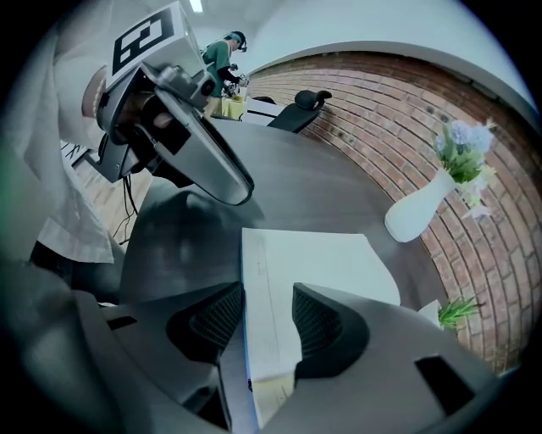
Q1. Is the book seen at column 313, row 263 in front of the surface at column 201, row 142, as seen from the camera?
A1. no

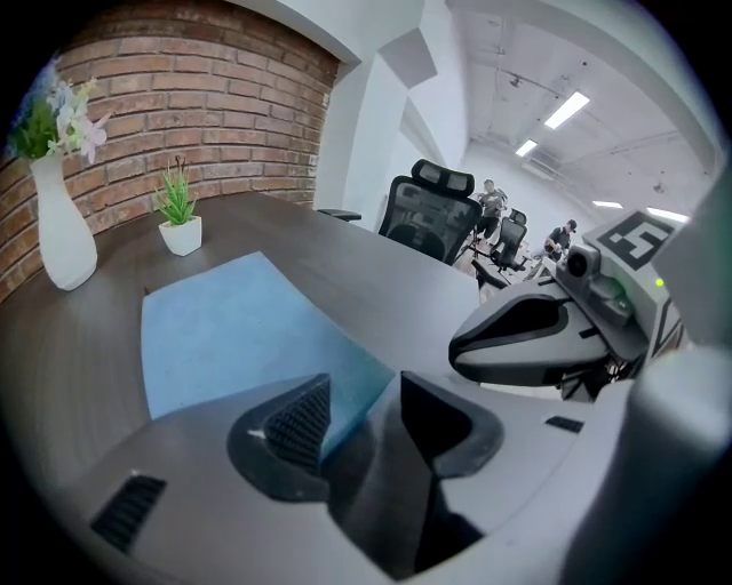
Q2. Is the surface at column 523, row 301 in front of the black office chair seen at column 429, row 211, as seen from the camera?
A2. yes

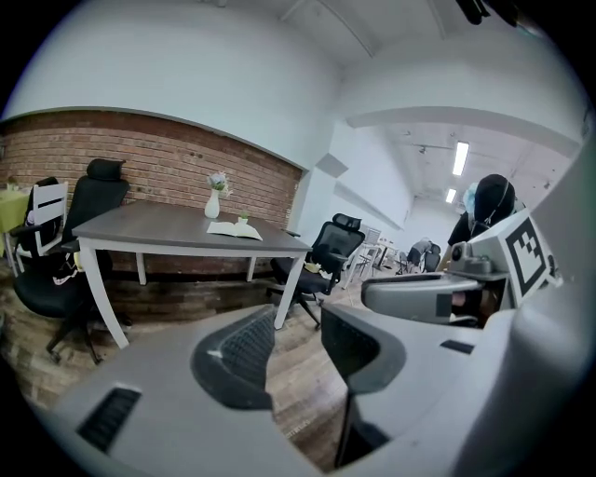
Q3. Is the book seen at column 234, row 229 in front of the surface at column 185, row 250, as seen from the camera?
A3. no

